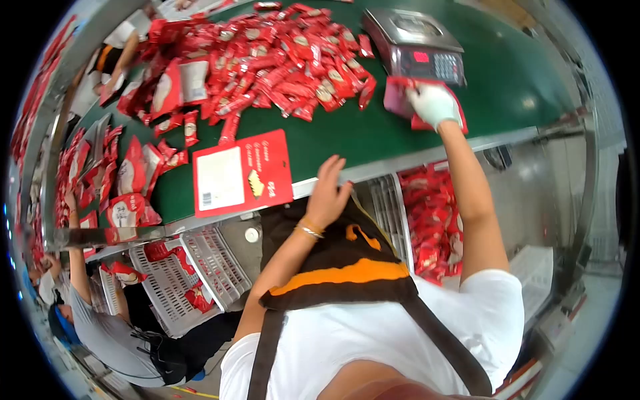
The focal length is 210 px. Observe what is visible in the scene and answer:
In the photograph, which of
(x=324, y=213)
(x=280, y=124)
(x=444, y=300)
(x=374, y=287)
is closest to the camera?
(x=444, y=300)

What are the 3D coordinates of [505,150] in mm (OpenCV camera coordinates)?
(965, -259, 705)

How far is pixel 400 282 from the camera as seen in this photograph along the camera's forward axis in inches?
9.44

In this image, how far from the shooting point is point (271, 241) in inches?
23.39

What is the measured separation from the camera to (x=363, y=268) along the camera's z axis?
11.27 inches

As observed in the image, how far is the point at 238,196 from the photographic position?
523 mm

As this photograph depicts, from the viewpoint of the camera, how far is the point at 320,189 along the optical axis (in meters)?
0.435

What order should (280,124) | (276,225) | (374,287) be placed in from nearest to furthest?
(374,287) < (280,124) < (276,225)

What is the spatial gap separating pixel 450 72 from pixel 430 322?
0.748 m

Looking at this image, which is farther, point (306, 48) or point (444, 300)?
point (306, 48)

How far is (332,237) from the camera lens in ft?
1.699

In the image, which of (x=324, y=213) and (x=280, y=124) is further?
(x=280, y=124)

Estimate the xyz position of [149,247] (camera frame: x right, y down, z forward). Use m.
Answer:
(-1.041, 0.291, 0.914)

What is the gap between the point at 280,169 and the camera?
1.733 feet

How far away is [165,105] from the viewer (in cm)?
46.3

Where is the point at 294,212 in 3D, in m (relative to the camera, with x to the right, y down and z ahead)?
(-0.074, 0.038, 0.604)

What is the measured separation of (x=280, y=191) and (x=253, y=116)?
0.817ft

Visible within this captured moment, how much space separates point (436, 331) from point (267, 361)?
0.201 metres

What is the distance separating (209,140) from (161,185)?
9.35 inches

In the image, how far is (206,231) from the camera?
1006mm

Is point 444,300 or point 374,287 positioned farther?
point 374,287

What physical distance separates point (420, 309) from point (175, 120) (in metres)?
0.796

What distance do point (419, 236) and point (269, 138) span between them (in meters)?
0.638
